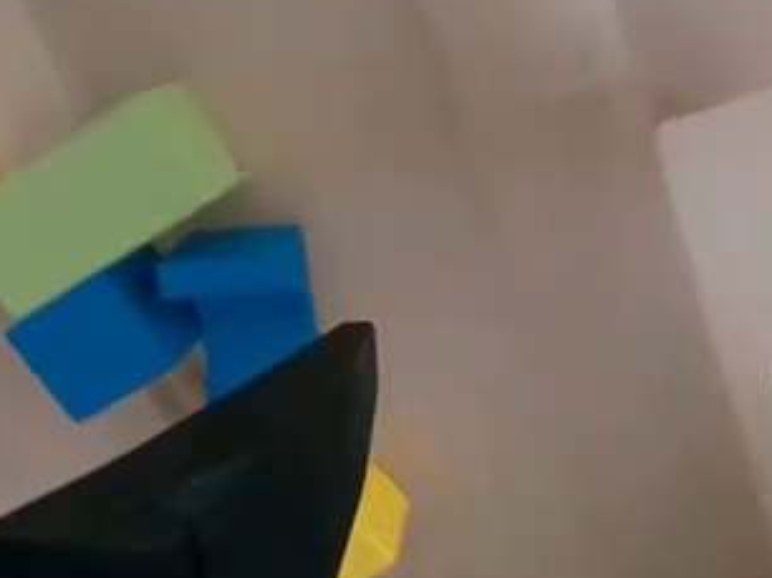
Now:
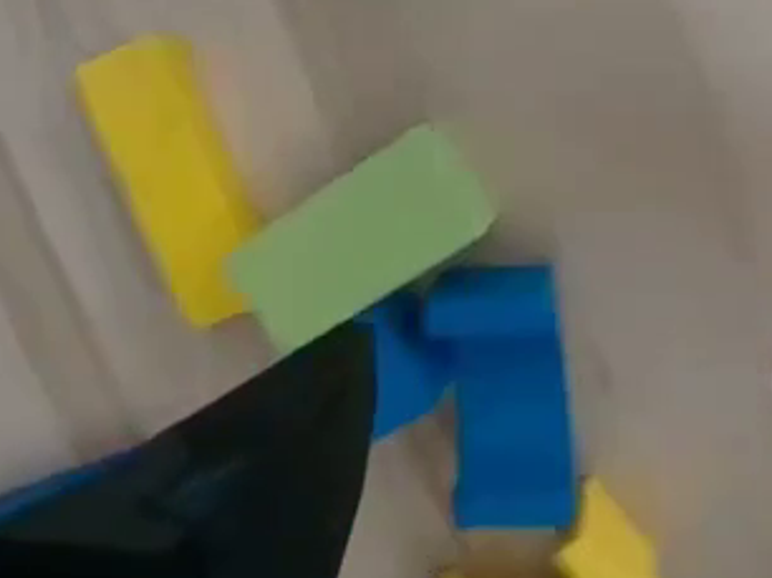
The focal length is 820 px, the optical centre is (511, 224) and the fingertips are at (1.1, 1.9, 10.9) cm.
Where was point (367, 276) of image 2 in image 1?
[105, 236]
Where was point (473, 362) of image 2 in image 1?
[218, 322]
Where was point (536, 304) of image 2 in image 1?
[285, 264]
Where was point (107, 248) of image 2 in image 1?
out of view
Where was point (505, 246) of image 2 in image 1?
[247, 205]
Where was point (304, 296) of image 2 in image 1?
[30, 258]
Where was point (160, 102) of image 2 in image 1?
out of view
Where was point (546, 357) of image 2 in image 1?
[298, 318]
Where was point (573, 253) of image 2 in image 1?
[319, 214]
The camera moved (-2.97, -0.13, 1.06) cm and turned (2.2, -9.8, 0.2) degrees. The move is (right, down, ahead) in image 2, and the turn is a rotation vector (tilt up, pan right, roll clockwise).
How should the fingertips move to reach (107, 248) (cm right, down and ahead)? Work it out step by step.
In image 1: out of view, so can't triangulate
Depth ~ 24.0 cm
Right of the camera = (x - centre x) * depth / focal length = (107 - 511) * 24.0 / 820 = -11.8 cm
Down from the camera = (y - centre y) * depth / focal length = (248 - 224) * 24.0 / 820 = 0.7 cm
From the fingertips = (right, down, depth) - fingertips = (-11.8, 0.7, 24.0) - (1.1, 1.9, 10.9) = (-12.9, -1.2, 13.1) cm
Between the fingers? no
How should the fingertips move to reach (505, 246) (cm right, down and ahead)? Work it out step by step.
In image 1: (247, 205)
Lens distortion: small
Corrected for the turn = (247, 205) rotated by (-2.2, 9.8, -0.2) degrees = (395, 237)
Shift in x = 395 - 505 = -110 px
Pixels from centre = 395 - 511 = -116 px
Depth = (focal length * move right - pixels from centre * move ahead) / shift = (820 * (-2.97) - (-116) * 1.06) / (-110) = (-2435.4 - (-122.96)) / (-110) = -2312.44 / (-110) = 21.0 cm
Right of the camera = (x - centre x) * depth / focal length = (505 - 511) * 21.0 / 820 = -0.2 cm
Down from the camera = (y - centre y) * depth / focal length = (246 - 224) * 21.0 / 820 = 0.6 cm
From the fingertips = (right, down, depth) - fingertips = (-0.2, 0.6, 21.0) - (1.1, 1.9, 10.9) = (-1.3, -1.3, 10.1) cm
Between the fingers? no
